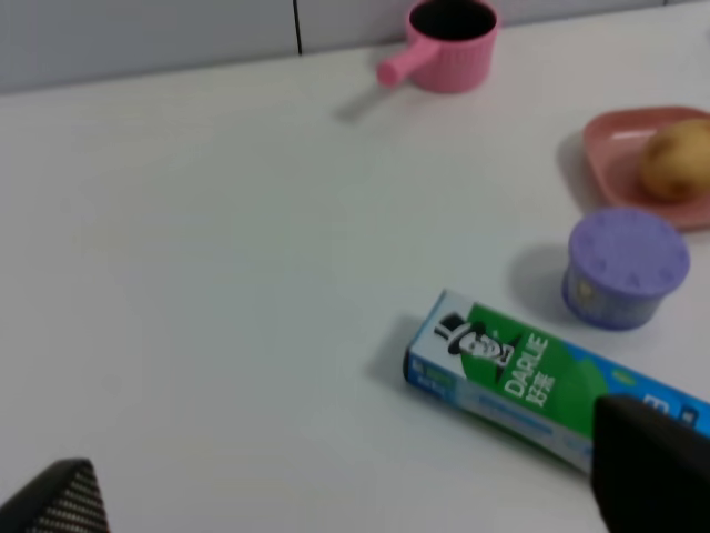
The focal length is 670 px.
Which is the more distant of the plate seen at x=614, y=152 and point x=671, y=260?
the plate seen at x=614, y=152
For this image, determine the depth of point x=24, y=106. A rough figure will do.
approx. 0.67 m
What distance separates point x=63, y=278 from the camera? A rough figure will do.
approx. 0.52 m
What distance separates point x=226, y=142 from the camera? A rough figure will do.
approx. 0.63 m
What's the depth to point x=191, y=435? A rough figure will do.
approx. 0.43 m
What distance separates point x=490, y=52 from the camera? A rough figure will do.
approx. 0.67 m
